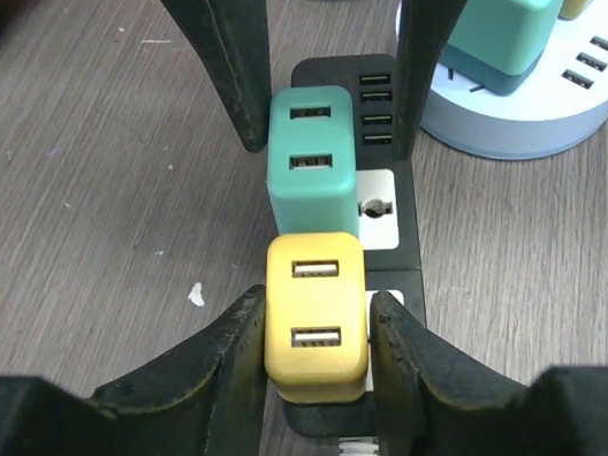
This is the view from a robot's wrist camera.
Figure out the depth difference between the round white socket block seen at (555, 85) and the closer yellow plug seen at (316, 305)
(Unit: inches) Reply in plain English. In this image, the round white socket block seen at (555, 85) is behind the yellow plug seen at (316, 305) by roughly 3.1 in.
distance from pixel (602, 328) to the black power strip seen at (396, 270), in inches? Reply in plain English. Between pixel (602, 328) and the black power strip seen at (396, 270), the distance is 3.4 in.
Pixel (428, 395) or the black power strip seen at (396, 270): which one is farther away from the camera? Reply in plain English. Of pixel (428, 395) and the black power strip seen at (396, 270), the more remote from the camera is the black power strip seen at (396, 270).
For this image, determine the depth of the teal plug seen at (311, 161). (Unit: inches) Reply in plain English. In camera coordinates, the teal plug seen at (311, 161) has a depth of 5.4 in.
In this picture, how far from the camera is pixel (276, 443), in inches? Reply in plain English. The distance from the camera to pixel (276, 443) comes out to 7.2 in.
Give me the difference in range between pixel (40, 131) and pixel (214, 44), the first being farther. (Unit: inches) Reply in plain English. Compared with pixel (214, 44), pixel (40, 131) is farther from the lens by 5.4 in.
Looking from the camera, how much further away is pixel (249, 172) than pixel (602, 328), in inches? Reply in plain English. Depth-wise, pixel (249, 172) exceeds pixel (602, 328) by 2.0 in.
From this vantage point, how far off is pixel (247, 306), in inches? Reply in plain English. Looking through the camera, pixel (247, 306) is about 4.8 in away.
